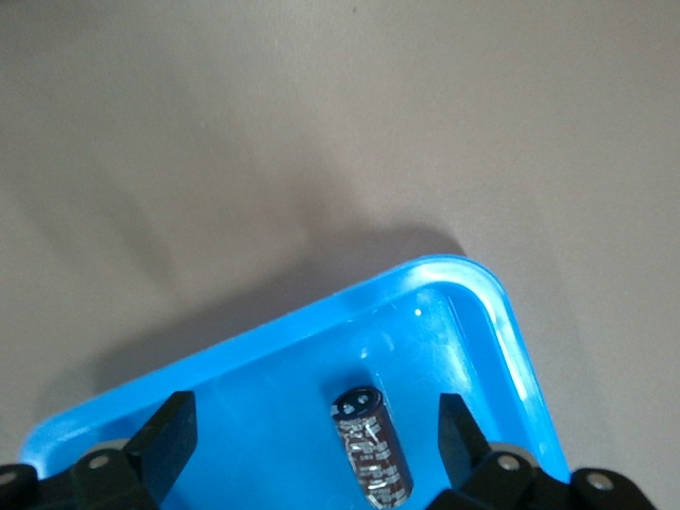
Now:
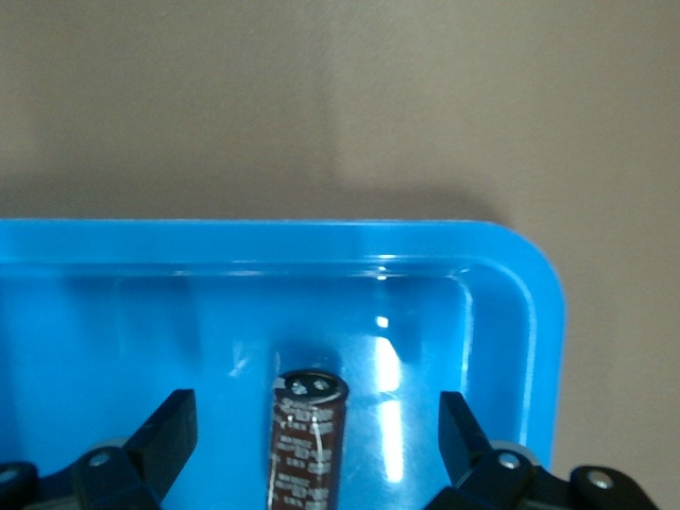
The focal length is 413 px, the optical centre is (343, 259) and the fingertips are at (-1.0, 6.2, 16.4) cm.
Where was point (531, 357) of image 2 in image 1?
[502, 344]
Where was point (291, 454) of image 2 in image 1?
[361, 453]
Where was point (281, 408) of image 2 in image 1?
[341, 428]
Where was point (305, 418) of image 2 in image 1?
[359, 428]
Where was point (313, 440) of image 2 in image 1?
[371, 439]
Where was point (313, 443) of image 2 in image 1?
[372, 441]
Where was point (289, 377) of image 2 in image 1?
[339, 402]
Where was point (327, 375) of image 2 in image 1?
[364, 388]
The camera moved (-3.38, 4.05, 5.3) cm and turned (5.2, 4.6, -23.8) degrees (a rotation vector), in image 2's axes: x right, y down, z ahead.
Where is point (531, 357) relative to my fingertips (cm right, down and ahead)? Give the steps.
In image 1: (502, 344)
Lens distortion: small
Without the rotation = (502, 344) rotated by (-5.2, -4.6, 23.8) degrees = (415, 432)
Shift in x = 415 - 531 = -116 px
Pixels from centre = 415 - 343 = 72 px
Depth = (focal length * move right - pixels from centre * move ahead) / shift = (413 * (-3.38) - 72 * 5.3) / (-116) = (-1395.94 - 381.6) / (-116) = -1777.54 / (-116) = 15.3 cm
Right of the camera = (x - centre x) * depth / focal length = (531 - 343) * 15.3 / 413 = 7.0 cm
Down from the camera = (y - centre y) * depth / focal length = (357 - 259) * 15.3 / 413 = 3.6 cm
Offset = (right, down, depth) - fingertips = (7.0, 3.6, 15.3) - (-1.0, 6.2, 16.4) = (8.0, -2.6, -1.1) cm
Between the fingers? no
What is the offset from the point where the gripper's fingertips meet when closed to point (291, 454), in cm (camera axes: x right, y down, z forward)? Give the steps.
In image 1: (361, 453)
Lens distortion: small
Without the rotation = (361, 453) rotated by (-5.2, -4.6, 23.8) degrees = (237, 485)
Shift in x = 237 - 291 = -54 px
Pixels from centre = 237 - 343 = -106 px
Depth = (focal length * move right - pixels from centre * move ahead) / shift = (413 * (-3.38) - (-106) * 5.3) / (-54) = (-1395.94 - (-561.8)) / (-54) = -834.14 / (-54) = 15.4 cm
Right of the camera = (x - centre x) * depth / focal length = (291 - 343) * 15.4 / 413 = -1.9 cm
Down from the camera = (y - centre y) * depth / focal length = (454 - 259) * 15.4 / 413 = 7.3 cm
Offset = (right, down, depth) - fingertips = (-1.9, 7.3, 15.4) - (-1.0, 6.2, 16.4) = (-0.9, 1.1, -1.0) cm
Between the fingers? maybe
